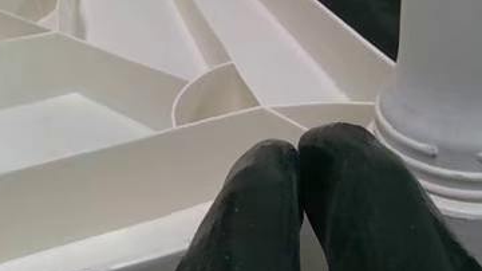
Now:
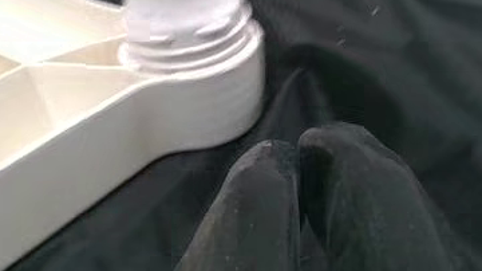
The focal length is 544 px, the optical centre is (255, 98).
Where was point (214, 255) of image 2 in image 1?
on the gripper
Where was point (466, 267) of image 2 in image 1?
on the gripper
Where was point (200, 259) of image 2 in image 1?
on the gripper
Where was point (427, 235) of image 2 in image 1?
on the gripper
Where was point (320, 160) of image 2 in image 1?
on the gripper
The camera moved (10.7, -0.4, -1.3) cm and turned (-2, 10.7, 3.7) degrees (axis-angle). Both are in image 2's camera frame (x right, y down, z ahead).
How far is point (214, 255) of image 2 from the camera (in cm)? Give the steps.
In image 1: it moves with the camera, so can't triangulate
Depth by eye ≈ 6.4 cm
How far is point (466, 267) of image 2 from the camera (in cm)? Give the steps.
In image 1: it moves with the camera, so can't triangulate
Depth by eye ≈ 6.1 cm
